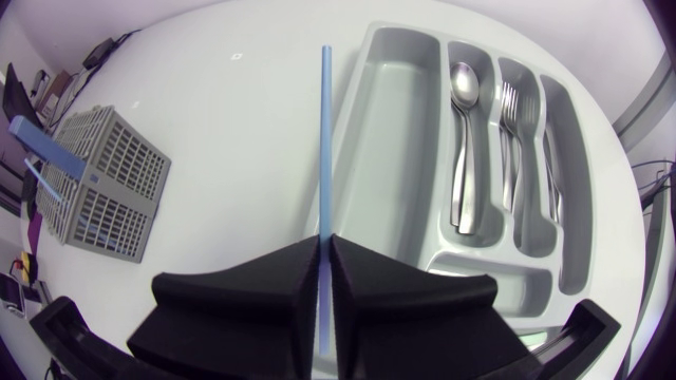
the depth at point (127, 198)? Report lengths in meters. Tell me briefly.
Measured from the camera, point (127, 198) is 0.187 meters away.
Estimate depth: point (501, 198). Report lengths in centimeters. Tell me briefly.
Point (501, 198) sits 17.4 centimeters from the camera.
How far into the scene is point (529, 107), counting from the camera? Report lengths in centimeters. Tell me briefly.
The depth of point (529, 107) is 20.0 centimeters.
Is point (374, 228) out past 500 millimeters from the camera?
No.
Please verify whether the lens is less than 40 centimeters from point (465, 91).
Yes.
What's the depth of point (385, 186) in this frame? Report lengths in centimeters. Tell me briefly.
Looking through the camera, point (385, 186) is about 21.7 centimeters away.
